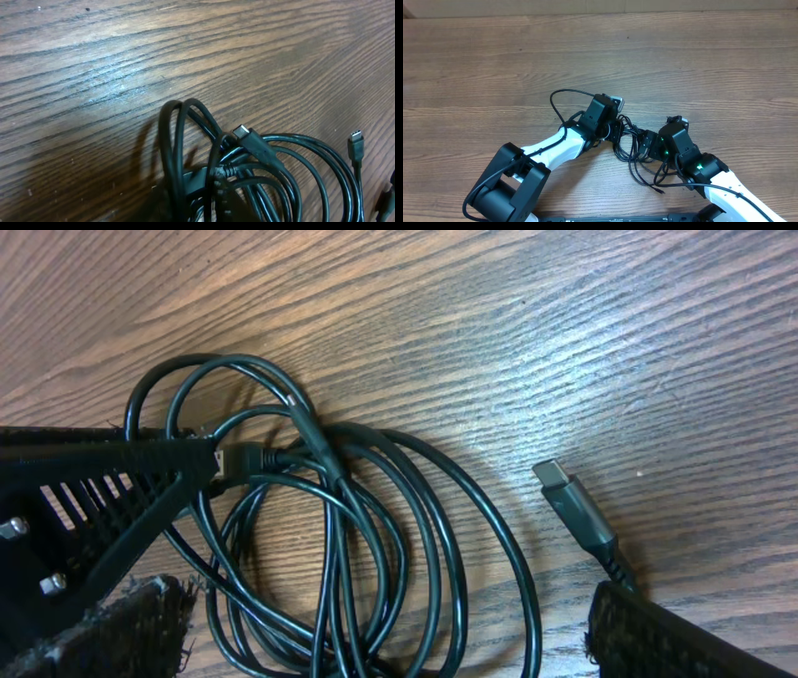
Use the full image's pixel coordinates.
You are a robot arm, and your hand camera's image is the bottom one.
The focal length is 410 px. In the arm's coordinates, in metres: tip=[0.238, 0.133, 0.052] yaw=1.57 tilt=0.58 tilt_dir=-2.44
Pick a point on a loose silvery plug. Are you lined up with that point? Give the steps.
Loose silvery plug: at (572, 506)
Where the gripper would land: (452, 551)
Gap right in the image ≈ 0.039 m
Gap up in the image ≈ 0.019 m
Image right, in the arm's axes = (cos(yaw), sin(yaw)) = (cos(1.57), sin(1.57)) = (0.001, 1.000)
Image up, in the arm's axes = (-sin(yaw), cos(yaw)) = (-1.000, 0.001)
Move = gap right × image right + gap up × image up = 0.039 × (0.001, 1.000) + 0.019 × (-1.000, 0.001) = (-0.019, 0.039) m
Goal = tip + move = (0.238, 0.133) + (-0.019, 0.039) = (0.219, 0.172) m
Length of the move = √((-0.019)² + 0.039²) = 0.043 m
Lined up (within 0.02 m)? 0.043 ≥ 0.02, so no
